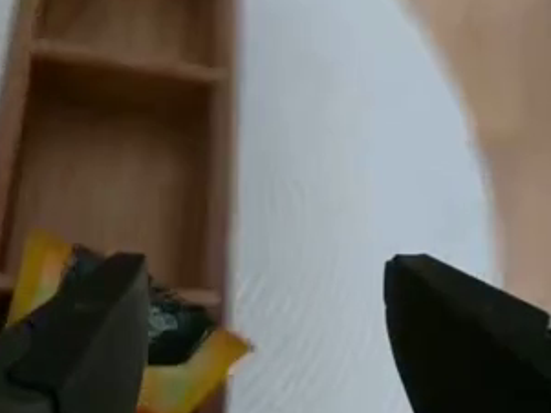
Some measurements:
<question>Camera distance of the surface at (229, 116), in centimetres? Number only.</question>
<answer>20.2</answer>
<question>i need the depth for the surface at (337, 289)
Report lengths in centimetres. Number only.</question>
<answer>24.9</answer>
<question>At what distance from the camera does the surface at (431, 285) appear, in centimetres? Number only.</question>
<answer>9.0</answer>
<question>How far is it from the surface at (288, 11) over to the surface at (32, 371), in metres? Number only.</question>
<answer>0.250</answer>
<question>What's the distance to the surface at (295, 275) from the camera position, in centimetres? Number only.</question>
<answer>24.5</answer>
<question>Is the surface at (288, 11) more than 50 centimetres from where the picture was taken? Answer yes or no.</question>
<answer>no</answer>
